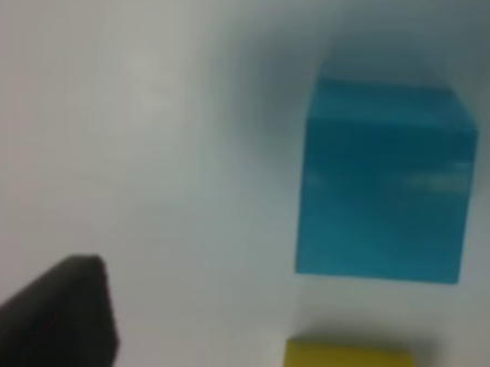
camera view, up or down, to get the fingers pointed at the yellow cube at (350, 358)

down

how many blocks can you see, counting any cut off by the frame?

Two

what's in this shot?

A blue cube on a pale grey surface, with part of a yellow block at the bottom edge and a blurry dark shape in the lower left corner.

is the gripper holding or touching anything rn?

Nothing that I can see

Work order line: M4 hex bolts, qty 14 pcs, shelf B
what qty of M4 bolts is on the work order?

14 pcs

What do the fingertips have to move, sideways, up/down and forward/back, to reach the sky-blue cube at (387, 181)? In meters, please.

right: 0.01 meters, up: 0.00 meters, forward: 0.04 meters

